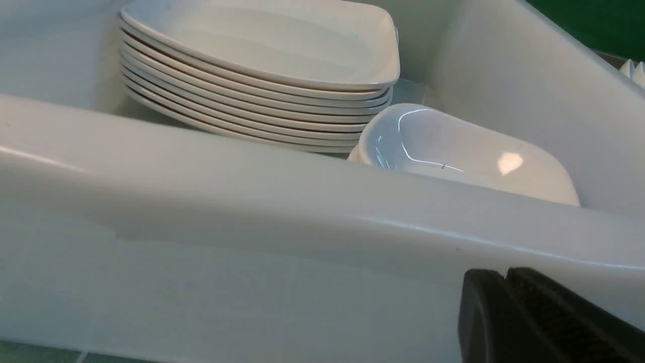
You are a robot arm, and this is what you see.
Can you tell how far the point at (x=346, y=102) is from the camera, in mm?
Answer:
361 mm
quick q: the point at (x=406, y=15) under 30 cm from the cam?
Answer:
no
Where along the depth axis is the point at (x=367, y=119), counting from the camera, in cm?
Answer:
37.7 cm
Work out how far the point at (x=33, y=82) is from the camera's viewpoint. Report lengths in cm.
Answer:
29.6 cm
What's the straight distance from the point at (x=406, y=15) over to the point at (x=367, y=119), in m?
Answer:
0.271 m
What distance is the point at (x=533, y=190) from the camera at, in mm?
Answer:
272 mm
